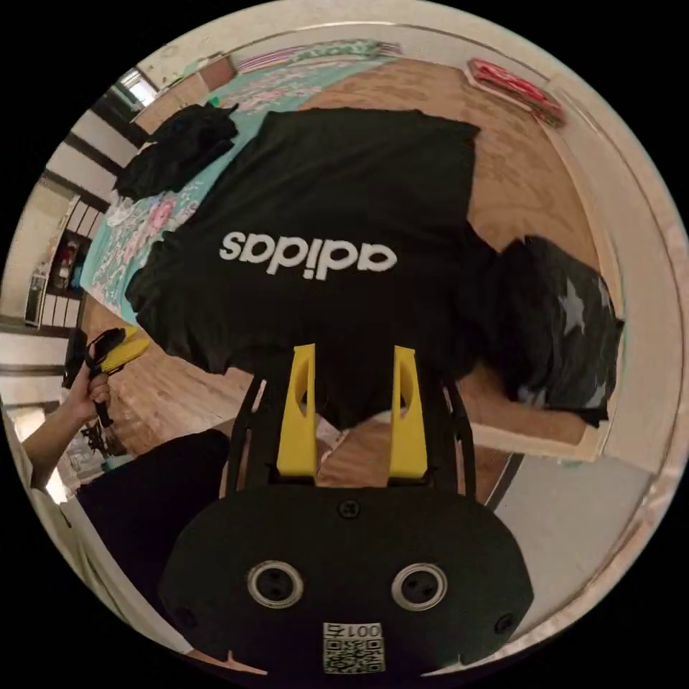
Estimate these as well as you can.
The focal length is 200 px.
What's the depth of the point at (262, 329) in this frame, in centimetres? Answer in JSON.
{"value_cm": 24.3}
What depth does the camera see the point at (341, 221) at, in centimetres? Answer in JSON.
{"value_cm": 25.1}
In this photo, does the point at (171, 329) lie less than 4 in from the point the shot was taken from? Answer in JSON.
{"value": false}
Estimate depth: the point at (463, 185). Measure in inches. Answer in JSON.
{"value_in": 9.3}
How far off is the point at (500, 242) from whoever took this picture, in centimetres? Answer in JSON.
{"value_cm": 22.8}
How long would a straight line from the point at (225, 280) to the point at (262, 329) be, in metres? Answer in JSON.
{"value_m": 0.105}
